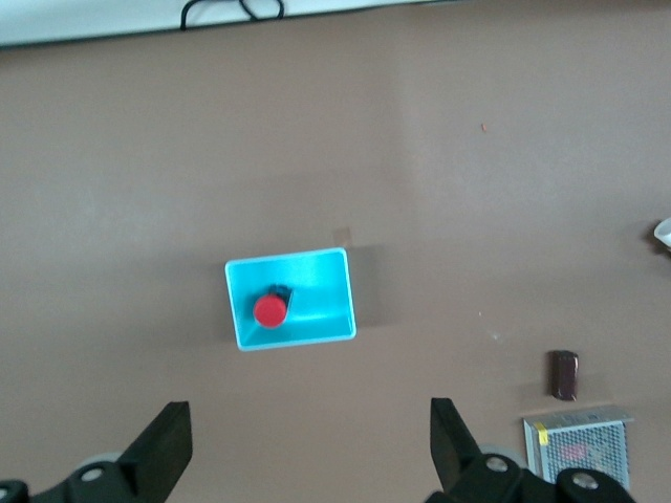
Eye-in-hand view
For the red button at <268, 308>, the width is 1.6 inches.
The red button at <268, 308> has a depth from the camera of 18.9 inches.
